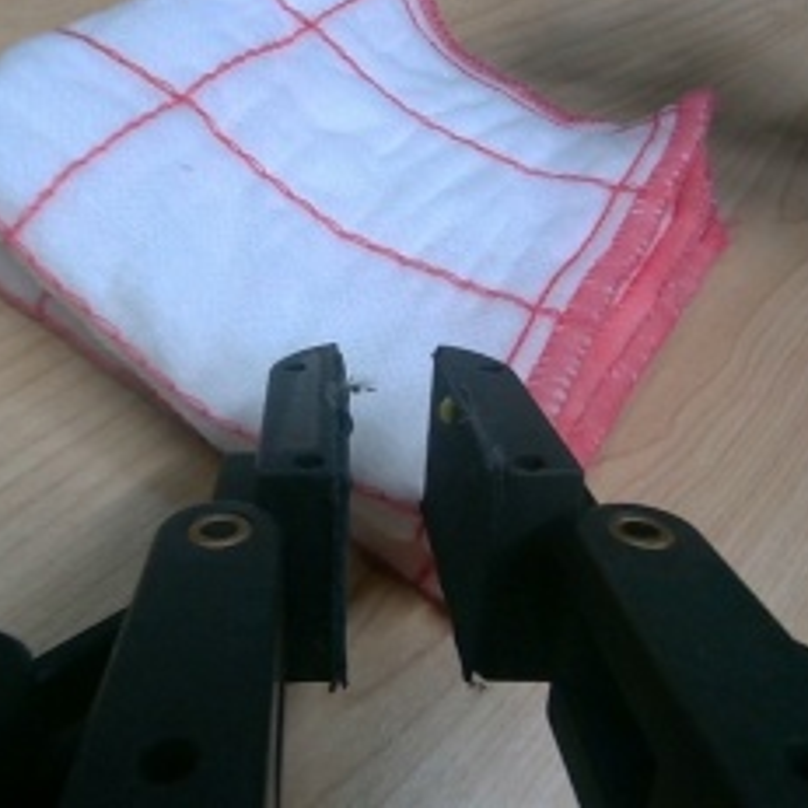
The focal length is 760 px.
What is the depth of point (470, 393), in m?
0.088
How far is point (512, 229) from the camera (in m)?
0.152
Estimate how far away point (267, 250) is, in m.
0.137
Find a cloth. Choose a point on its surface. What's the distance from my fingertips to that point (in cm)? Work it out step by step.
Where the fingertips would meet: at (379, 439), depth ≈ 11.4 cm
Cloth: at (236, 173), depth ≈ 14.3 cm
Ahead = object depth - fingertip depth = 14.3 - 11.4 = 2.9 cm
Right of the fingertips ≈ -2.4 cm
Down from the fingertips ≈ -4.8 cm
Straight-line distance = sqrt(ahead^2 + right^2 + down^2) = sqrt(2.9^2 + (-2.4)^2 + (-4.8)^2) = 6.1 cm
